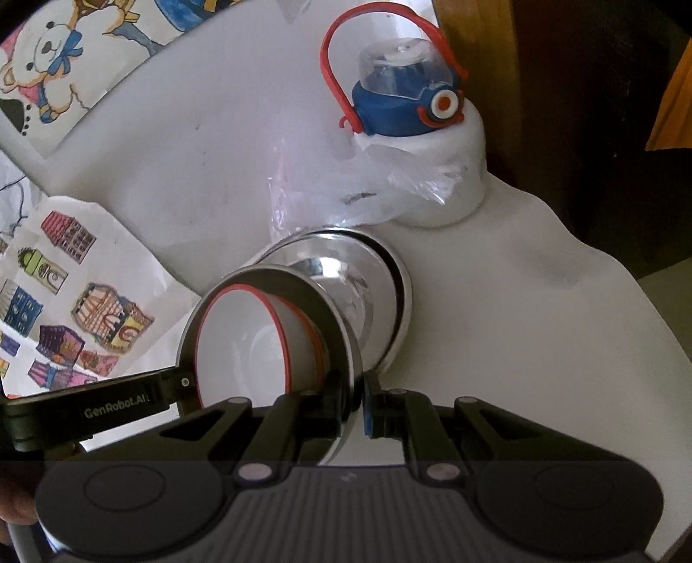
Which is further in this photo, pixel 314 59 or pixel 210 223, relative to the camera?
pixel 210 223

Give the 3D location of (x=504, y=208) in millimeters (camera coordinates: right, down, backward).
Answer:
(142, -85, -263)

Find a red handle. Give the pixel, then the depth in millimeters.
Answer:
[325, 67], 191 millimeters

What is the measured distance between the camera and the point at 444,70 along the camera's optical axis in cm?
17.0

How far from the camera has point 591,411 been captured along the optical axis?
0.168 metres

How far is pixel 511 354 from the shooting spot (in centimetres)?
21.0

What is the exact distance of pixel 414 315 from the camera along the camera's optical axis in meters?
0.253

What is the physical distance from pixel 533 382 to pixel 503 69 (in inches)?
9.82

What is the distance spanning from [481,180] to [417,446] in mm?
249

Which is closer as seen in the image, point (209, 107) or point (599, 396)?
point (599, 396)

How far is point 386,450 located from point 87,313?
341mm

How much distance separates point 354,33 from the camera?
0.232 metres

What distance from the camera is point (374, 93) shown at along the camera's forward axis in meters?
0.191

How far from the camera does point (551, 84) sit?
0.206m

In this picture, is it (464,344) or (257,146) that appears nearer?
(464,344)

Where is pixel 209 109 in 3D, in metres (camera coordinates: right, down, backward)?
(-0.123, -0.166, -0.223)

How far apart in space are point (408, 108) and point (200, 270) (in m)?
0.270

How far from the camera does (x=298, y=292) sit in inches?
5.92

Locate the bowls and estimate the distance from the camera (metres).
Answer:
[242,342], 0.165 metres
